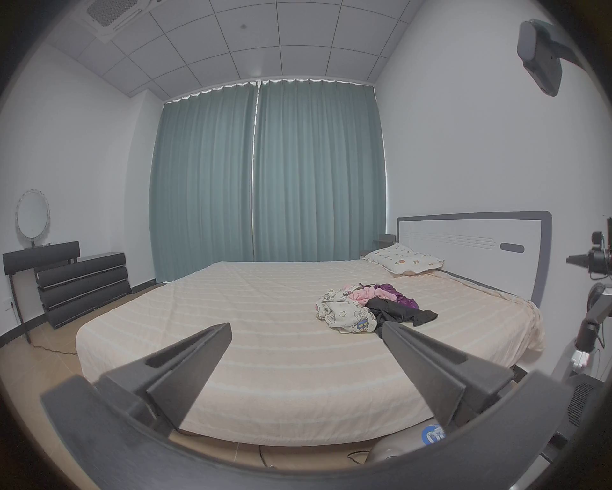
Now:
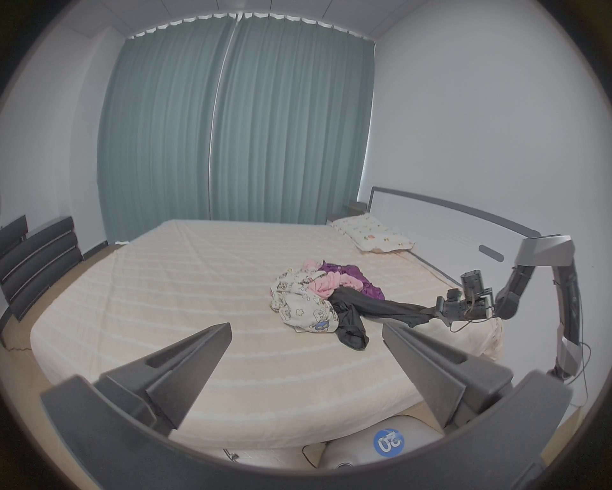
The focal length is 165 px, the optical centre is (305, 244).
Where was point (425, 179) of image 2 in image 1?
[441, 200]
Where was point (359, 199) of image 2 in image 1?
[387, 232]
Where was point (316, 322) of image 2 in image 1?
[357, 320]
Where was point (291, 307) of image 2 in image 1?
[335, 311]
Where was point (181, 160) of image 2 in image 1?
[227, 212]
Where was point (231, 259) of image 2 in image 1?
[279, 287]
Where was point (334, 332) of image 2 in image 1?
[373, 331]
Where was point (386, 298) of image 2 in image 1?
[419, 306]
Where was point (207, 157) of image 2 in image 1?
[250, 208]
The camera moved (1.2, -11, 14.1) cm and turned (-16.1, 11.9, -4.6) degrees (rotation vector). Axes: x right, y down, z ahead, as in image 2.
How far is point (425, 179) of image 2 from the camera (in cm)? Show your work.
Match in image 1: (441, 200)
Lens distortion: too large to triangulate
Estimated depth ≈ 99.2 cm
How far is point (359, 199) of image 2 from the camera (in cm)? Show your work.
Match in image 1: (387, 232)
Lens distortion: small
Corrected for the turn = (387, 232) rotated by (16.1, -11.9, 4.6) degrees = (353, 191)
Disparity in y = 191 − 199 = -8 px, too small to triangulate
Estimated depth ≈ 191.7 cm
